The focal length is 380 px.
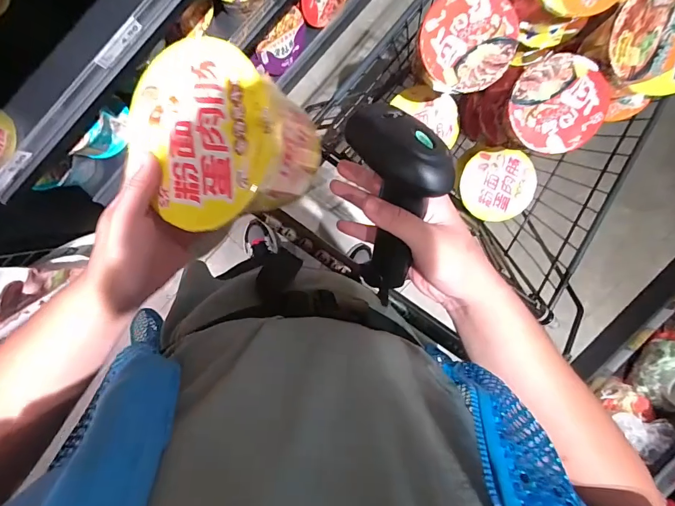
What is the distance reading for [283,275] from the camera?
381 mm

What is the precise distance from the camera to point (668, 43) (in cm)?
49.6

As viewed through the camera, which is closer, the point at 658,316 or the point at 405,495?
the point at 405,495

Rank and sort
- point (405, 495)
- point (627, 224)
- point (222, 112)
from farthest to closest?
point (627, 224), point (222, 112), point (405, 495)

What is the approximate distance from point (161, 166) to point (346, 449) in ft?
0.871

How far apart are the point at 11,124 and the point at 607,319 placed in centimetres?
174.8

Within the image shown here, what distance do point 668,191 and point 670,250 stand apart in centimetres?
21.3

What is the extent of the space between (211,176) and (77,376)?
0.648ft

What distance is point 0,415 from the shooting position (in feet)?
0.915

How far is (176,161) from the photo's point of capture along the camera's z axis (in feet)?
1.046

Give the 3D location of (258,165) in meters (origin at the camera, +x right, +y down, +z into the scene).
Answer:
(-0.058, -0.065, 0.284)

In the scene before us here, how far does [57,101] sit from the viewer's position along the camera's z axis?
0.591 m

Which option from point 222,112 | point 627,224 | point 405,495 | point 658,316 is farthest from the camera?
point 627,224

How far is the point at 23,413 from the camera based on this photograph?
285mm

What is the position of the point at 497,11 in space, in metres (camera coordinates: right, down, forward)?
(0.217, -0.327, 0.520)

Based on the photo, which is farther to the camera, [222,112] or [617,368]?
[617,368]

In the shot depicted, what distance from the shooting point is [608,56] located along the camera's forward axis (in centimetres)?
51.1

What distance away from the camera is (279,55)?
3.647 feet

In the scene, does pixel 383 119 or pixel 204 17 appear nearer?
pixel 383 119

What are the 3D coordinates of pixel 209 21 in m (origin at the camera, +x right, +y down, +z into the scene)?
(-0.268, -0.484, 0.802)

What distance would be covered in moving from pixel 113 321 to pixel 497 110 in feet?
2.098

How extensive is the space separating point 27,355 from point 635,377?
155.9 centimetres

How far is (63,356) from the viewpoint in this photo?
11.83 inches
